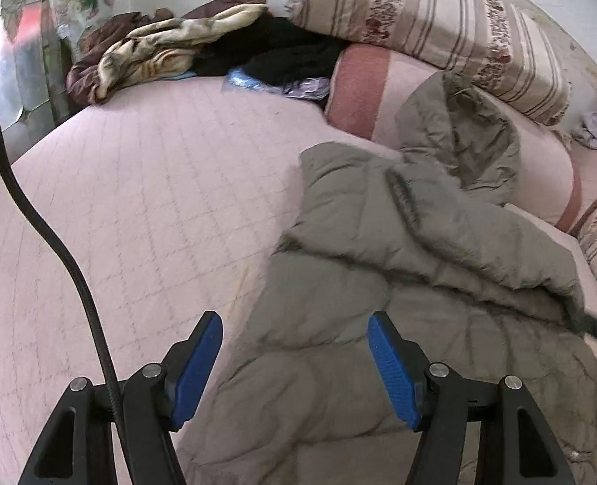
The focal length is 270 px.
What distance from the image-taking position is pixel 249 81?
51.8cm

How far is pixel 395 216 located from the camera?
233 mm

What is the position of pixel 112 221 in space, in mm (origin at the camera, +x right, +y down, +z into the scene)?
(-199, -23, 240)

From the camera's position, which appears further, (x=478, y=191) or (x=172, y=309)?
(x=478, y=191)

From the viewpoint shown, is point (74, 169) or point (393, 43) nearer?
point (74, 169)

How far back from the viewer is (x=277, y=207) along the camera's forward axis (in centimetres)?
30.7

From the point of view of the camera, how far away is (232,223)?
0.276m

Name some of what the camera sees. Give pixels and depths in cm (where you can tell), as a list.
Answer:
- large grey-green puffer coat (386, 294): 21.9 cm
- pink quilted bed (143, 197): 27.4 cm
- black cable (33, 215)

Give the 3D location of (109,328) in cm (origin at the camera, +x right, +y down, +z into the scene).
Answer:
(-15.1, 6.8, 17.0)

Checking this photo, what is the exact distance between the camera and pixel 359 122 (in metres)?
0.526

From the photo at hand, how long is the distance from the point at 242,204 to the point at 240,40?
0.525m

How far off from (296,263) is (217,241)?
0.089 m

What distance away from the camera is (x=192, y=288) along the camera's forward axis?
215 millimetres

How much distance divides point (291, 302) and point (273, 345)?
34 millimetres

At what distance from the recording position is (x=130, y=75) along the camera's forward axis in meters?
0.450

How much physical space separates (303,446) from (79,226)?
0.971 ft

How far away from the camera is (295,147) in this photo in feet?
1.352

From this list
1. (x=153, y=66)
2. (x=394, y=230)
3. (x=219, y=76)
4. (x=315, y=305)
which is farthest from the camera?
(x=219, y=76)
